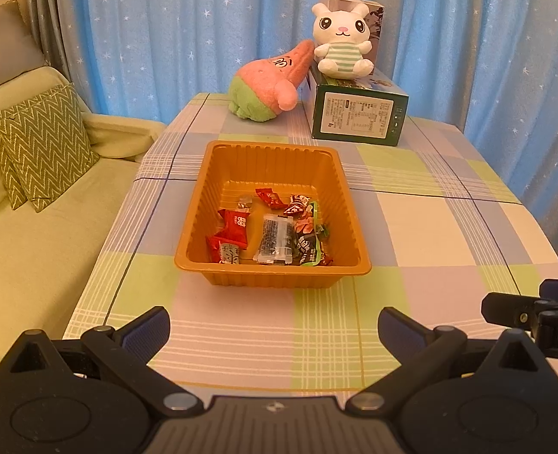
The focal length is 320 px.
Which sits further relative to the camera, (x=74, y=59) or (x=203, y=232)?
(x=74, y=59)

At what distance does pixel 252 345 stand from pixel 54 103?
1.16 m

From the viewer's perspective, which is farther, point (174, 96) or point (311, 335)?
point (174, 96)

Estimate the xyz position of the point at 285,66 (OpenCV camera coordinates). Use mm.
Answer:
(17, -380, 693)

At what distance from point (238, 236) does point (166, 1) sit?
0.99 m

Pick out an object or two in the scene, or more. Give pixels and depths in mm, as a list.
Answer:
- white rabbit plush (341, 41): 579 mm
- pink plush (268, 82): 660 mm
- green box (358, 116): 646 mm
- orange plastic tray (214, 200): 468 mm

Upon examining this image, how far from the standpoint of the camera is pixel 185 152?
603mm

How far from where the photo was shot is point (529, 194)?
974mm

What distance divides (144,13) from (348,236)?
1.14m

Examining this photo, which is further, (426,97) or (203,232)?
(426,97)

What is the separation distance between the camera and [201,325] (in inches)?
13.55

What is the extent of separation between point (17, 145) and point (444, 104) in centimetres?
143.0

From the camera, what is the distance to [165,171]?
0.55 m

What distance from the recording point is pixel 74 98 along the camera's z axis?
1.01m

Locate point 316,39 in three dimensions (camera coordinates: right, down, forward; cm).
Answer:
(8.4, -40.6, 61.0)

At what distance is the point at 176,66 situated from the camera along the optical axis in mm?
1057

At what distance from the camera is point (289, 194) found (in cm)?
53.1

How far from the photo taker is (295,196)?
513 mm
